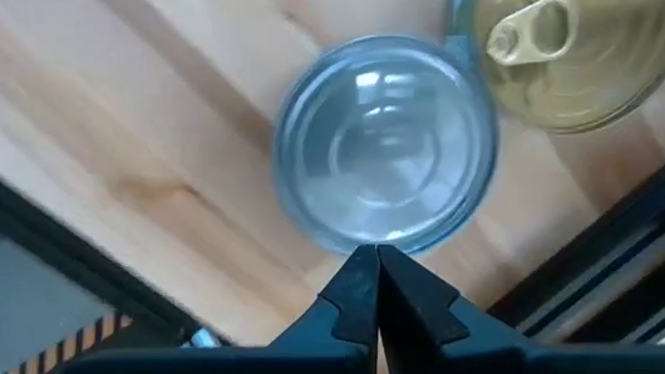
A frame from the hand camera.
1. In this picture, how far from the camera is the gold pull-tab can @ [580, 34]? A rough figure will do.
Approx. 17 cm
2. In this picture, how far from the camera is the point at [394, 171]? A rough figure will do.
Approx. 19 cm
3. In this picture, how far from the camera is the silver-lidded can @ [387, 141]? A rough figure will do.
Approx. 18 cm
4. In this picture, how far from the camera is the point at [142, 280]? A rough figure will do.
Approx. 19 cm
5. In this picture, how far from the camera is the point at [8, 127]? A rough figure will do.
Approx. 16 cm
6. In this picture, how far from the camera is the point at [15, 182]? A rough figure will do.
Approx. 17 cm
